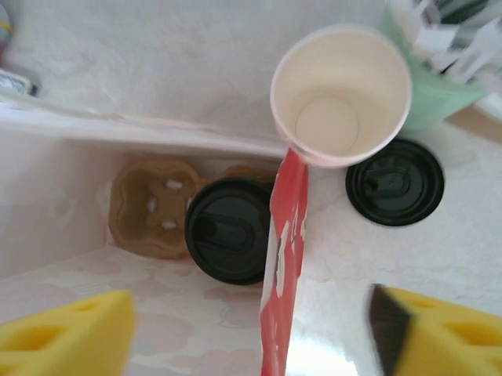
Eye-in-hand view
Would moving the gripper rightward in the image take it from the brown pulp cup carrier toward the takeout coffee?
Answer: Yes
Scanning sideways across the image, starting from which edge, left or right, would the brown pulp cup carrier turn up later?
Answer: Right
If the takeout coffee were put where the brown pulp cup carrier is and the brown pulp cup carrier where the takeout coffee is, would the brown pulp cup carrier be moving away from the camera?
Answer: No
